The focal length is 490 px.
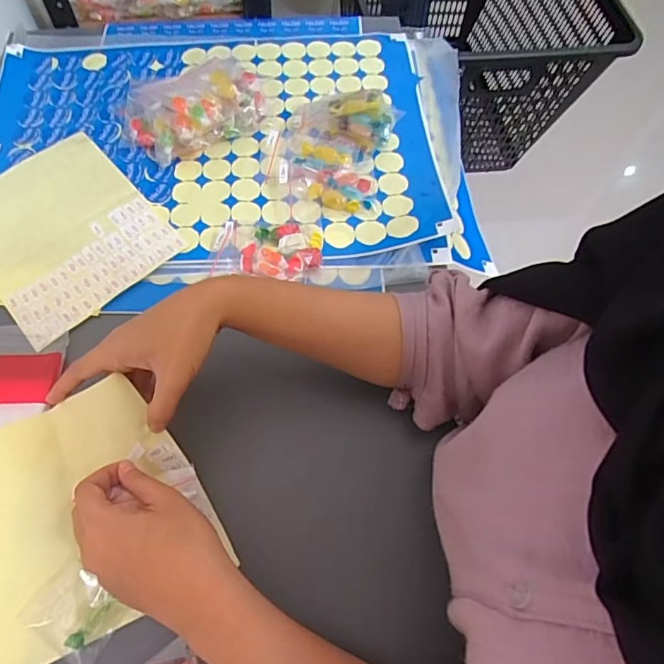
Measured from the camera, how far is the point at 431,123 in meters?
0.556

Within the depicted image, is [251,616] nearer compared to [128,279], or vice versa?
[251,616]

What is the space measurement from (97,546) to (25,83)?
0.557 m

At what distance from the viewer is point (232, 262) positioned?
45.0 centimetres

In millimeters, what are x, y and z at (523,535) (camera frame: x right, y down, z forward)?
(90, 97, 247)

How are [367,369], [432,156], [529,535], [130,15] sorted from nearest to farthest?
[529,535] → [367,369] → [432,156] → [130,15]

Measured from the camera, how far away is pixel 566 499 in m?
0.238

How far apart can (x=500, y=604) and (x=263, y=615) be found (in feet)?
0.395

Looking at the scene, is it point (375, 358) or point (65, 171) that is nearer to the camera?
point (375, 358)

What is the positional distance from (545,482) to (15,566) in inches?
13.52

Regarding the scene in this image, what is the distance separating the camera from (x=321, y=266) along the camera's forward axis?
1.514 feet

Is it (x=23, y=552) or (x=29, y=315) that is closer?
(x=23, y=552)

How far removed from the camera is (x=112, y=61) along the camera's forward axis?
570 millimetres

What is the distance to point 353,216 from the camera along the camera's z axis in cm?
48.7

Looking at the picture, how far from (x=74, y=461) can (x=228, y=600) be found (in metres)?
0.168

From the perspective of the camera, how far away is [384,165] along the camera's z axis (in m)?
0.521

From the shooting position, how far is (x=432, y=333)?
34.8 cm

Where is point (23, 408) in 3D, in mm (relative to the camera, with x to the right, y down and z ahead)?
(-244, 60, 364)

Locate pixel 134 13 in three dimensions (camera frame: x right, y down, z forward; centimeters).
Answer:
(-28.2, -45.2, 66.1)

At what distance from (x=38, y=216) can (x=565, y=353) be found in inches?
18.85

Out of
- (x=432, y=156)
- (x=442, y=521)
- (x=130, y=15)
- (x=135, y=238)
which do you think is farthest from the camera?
(x=130, y=15)

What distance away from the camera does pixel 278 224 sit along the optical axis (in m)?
0.469

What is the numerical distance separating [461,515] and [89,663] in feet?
0.844
